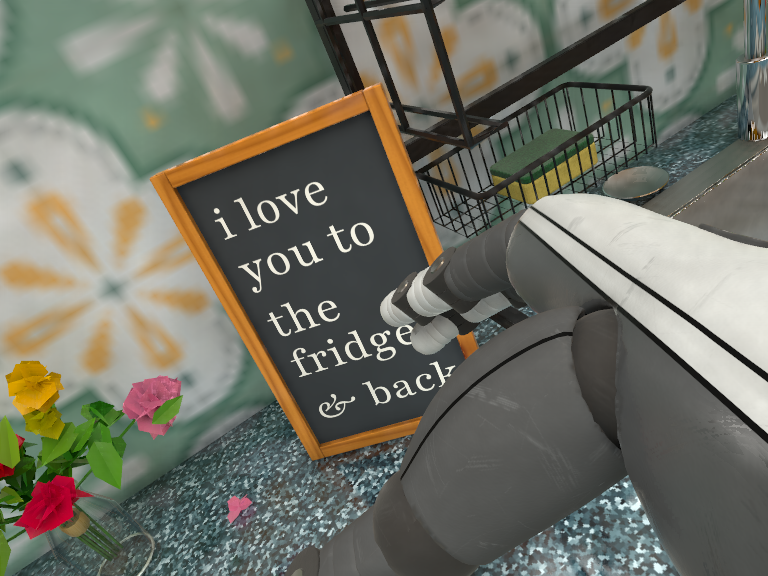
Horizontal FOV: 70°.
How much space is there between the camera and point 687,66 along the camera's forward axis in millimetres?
806

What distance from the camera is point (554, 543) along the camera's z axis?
0.422m

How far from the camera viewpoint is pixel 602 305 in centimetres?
8.9

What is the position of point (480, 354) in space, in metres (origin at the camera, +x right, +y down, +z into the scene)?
(0.016, 0.011, 0.093)

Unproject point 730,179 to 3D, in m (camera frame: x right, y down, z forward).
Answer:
(0.447, -0.140, 0.707)

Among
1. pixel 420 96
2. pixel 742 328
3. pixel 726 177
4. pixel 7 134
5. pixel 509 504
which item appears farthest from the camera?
pixel 726 177

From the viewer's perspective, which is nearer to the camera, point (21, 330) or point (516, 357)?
point (516, 357)

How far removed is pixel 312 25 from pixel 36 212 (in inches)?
12.61

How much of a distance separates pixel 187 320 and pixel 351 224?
25.2 cm

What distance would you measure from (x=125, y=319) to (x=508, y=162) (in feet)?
1.434

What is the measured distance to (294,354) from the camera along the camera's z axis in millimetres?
529

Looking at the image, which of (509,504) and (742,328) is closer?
(742,328)

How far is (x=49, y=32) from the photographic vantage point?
46.4 cm

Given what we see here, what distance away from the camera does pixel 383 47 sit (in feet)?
1.953

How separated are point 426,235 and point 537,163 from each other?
131mm

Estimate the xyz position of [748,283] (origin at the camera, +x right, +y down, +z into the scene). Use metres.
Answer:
(0.044, -0.001, 0.066)

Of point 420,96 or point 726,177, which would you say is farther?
point 726,177

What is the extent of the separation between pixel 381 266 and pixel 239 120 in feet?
0.727

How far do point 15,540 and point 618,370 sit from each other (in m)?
0.741

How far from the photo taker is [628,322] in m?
0.077

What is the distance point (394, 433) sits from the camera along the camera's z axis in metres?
0.559

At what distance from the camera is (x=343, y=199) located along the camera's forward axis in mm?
457

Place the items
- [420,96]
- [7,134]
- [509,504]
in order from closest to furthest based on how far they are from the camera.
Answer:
[509,504] < [7,134] < [420,96]
